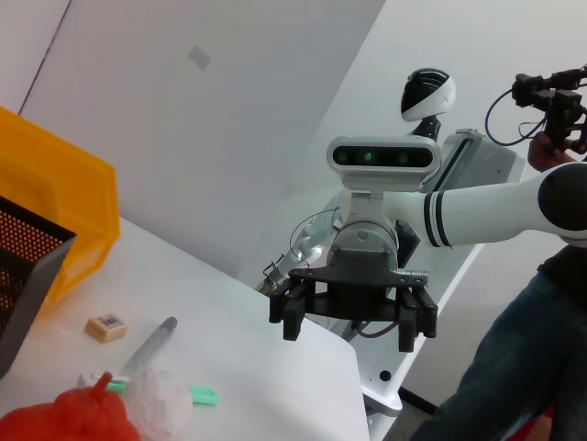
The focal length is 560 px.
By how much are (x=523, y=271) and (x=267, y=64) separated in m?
2.56

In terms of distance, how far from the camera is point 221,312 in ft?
2.24

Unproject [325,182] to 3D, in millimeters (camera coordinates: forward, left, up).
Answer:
(2626, -178, 190)

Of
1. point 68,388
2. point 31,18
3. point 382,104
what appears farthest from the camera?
point 382,104

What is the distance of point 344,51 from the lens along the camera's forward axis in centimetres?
81.3

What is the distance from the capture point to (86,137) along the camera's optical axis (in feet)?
2.77

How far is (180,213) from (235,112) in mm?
177

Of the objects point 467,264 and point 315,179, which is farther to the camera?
point 315,179

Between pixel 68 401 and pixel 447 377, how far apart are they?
3082 millimetres

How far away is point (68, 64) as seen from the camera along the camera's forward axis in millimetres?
823

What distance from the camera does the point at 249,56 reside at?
32.20 inches

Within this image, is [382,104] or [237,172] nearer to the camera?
[237,172]

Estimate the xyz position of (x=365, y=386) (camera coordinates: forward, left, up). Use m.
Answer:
(2.181, -0.303, -0.636)

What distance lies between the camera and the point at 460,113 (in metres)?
2.61

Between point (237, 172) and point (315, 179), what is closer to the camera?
point (237, 172)

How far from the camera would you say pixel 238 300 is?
2.491 feet

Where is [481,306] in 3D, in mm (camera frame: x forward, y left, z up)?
(3022, -1040, -449)

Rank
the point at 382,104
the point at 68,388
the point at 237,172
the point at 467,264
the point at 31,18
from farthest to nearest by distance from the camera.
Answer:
1. the point at 382,104
2. the point at 467,264
3. the point at 237,172
4. the point at 31,18
5. the point at 68,388

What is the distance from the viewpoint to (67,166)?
544 millimetres

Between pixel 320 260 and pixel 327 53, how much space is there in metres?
1.76

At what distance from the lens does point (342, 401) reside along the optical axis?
0.62 m

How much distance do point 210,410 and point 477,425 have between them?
4.189 ft

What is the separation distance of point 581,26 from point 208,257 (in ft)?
7.91
